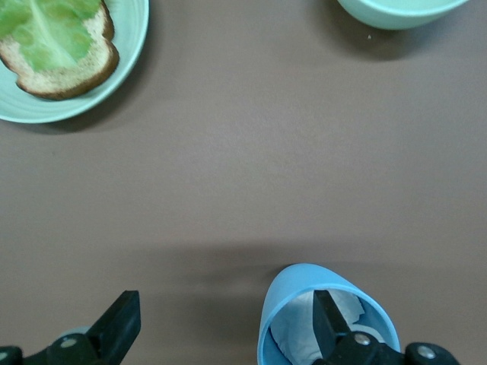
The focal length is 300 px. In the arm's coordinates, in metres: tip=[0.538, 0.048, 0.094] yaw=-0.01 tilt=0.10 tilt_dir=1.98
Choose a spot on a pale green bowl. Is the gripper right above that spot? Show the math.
Pale green bowl: at (384, 14)
Spot straight below the gripper: (239, 255)
Offset right in the image: about 0.112 m
Offset up in the image: about 0.185 m
Image right, in the arm's axes = (cos(yaw), sin(yaw)) = (cos(-0.01), sin(-0.01)) = (1.000, -0.010)
Image up, in the arm's axes = (-sin(yaw), cos(yaw)) = (0.010, 1.000)
Move = offset right * image right + offset up * image up = 0.112 * (1.000, -0.010) + 0.185 * (0.010, 1.000) = (0.114, 0.184) m
Target = tip + move = (0.538, 0.048) + (0.114, 0.184) = (0.652, 0.232) m
Distance to move = sqrt(0.114^2 + 0.184^2) = 0.216 m
Lined up (within 0.02 m)? 0.216 >= 0.02, so no
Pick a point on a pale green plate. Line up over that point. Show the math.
Pale green plate: at (20, 106)
Spot straight below the gripper: (239, 255)
Offset right in the image: about -0.194 m
Offset up in the image: about 0.137 m
Image right, in the arm's axes = (cos(yaw), sin(yaw)) = (cos(-0.01), sin(-0.01)) = (1.000, -0.010)
Image up, in the arm's axes = (-sin(yaw), cos(yaw)) = (0.010, 1.000)
Move = offset right * image right + offset up * image up = -0.194 * (1.000, -0.010) + 0.137 * (0.010, 1.000) = (-0.193, 0.139) m
Target = tip + move = (0.538, 0.048) + (-0.193, 0.139) = (0.345, 0.187) m
Distance to move = sqrt((-0.193)^2 + 0.139^2) = 0.238 m
Already lined up (within 0.02 m)? 0.238 >= 0.02, so no
